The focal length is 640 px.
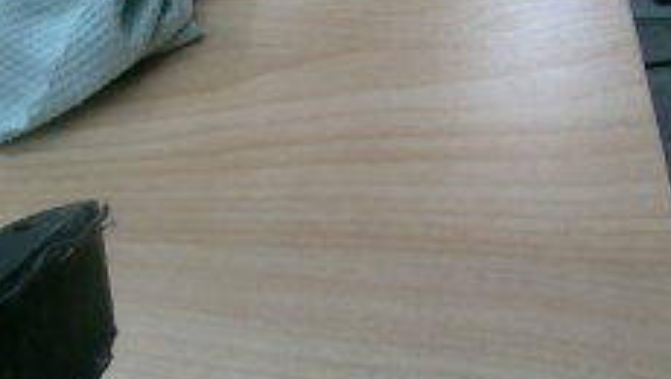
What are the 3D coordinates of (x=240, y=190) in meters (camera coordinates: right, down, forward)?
(-0.026, 0.000, 0.176)

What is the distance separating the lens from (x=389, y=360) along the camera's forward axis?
0.442ft

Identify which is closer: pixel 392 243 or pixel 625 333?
pixel 625 333

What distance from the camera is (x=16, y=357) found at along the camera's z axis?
6.9cm

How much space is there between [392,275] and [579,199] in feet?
0.17

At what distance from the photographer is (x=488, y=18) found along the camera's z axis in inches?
8.54

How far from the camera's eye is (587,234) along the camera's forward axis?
150 mm

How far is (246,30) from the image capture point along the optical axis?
9.11 inches

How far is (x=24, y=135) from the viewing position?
205mm

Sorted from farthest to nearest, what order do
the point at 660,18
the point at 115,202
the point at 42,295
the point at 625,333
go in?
1. the point at 660,18
2. the point at 115,202
3. the point at 625,333
4. the point at 42,295

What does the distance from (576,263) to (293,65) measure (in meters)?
0.11

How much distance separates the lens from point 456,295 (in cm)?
14.3

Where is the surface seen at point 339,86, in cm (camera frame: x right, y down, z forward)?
(0.2, -3.3, 20.2)

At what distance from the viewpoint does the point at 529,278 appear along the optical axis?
144 millimetres

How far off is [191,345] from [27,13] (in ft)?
0.45

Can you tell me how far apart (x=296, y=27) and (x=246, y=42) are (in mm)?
18

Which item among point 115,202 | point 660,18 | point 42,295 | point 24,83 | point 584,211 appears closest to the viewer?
point 42,295

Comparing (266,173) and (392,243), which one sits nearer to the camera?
(392,243)

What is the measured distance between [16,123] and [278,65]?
8.5 centimetres

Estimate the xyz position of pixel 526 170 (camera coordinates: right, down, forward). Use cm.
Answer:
(5.1, -0.5, 16.7)

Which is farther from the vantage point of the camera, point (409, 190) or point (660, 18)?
point (660, 18)

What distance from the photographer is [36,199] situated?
0.18 meters

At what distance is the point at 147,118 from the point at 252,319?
0.285 feet
